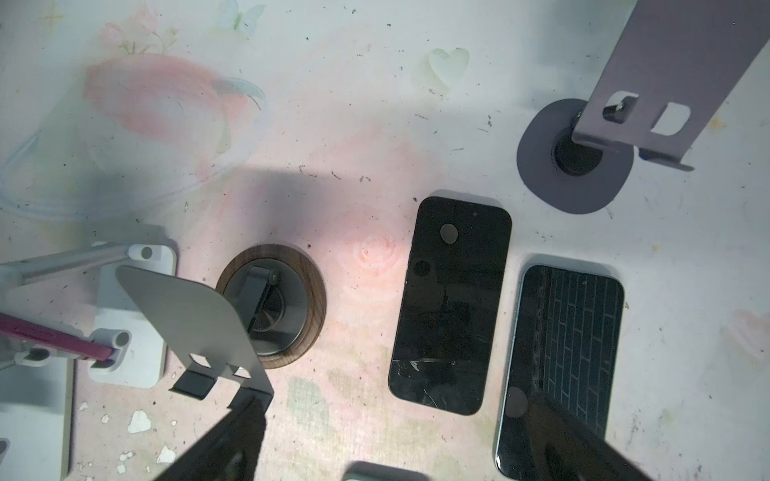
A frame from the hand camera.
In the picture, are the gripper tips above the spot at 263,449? yes
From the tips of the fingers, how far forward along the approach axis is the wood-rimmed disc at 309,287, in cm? 11.8 cm
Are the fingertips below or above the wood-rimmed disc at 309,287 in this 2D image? below
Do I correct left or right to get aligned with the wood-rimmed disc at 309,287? left
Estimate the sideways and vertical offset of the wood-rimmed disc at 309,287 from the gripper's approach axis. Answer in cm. 6.4 cm to the left; 3.5 cm down
